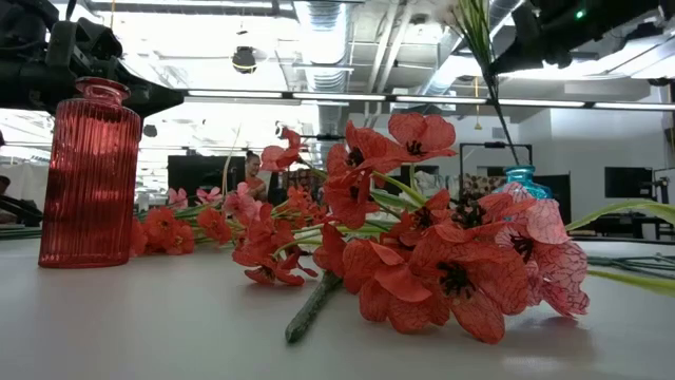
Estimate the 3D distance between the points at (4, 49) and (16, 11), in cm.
4.5
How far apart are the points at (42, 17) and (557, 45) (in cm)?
64.2
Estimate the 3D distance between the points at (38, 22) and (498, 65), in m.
0.607
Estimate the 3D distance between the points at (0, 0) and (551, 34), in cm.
66.0
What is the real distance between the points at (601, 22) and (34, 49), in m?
0.690
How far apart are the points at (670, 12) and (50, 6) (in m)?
0.724
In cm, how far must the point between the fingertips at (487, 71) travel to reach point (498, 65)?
2.3
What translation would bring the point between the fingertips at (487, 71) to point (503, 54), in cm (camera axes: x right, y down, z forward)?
0.9, -1.4, -3.4
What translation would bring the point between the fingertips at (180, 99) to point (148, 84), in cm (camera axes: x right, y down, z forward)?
-3.1, -1.3, -1.7
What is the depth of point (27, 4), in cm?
38.6
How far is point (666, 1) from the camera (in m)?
0.389
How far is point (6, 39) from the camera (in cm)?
37.8
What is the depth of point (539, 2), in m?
0.471
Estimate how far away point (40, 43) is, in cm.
39.9
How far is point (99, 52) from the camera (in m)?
0.412
